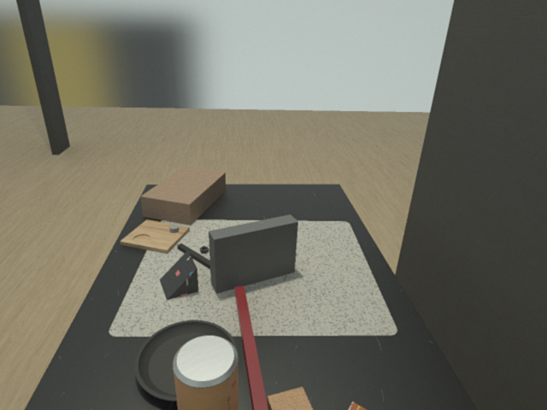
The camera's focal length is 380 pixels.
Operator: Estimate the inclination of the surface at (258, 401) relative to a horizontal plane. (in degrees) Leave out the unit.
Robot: 1
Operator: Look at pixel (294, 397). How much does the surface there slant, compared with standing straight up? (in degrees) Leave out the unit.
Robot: 90
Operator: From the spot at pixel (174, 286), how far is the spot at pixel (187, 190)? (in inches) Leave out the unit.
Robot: 12.5
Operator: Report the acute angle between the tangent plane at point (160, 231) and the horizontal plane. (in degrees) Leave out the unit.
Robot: 0
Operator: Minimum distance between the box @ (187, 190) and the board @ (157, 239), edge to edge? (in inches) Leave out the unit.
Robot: 0.9
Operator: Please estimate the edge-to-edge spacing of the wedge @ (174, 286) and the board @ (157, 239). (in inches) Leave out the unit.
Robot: 3.1
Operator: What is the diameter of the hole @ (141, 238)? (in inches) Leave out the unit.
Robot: 1.4
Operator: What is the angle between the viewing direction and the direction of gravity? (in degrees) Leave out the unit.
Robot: 64
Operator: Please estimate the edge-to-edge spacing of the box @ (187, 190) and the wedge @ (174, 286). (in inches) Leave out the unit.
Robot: 7.2
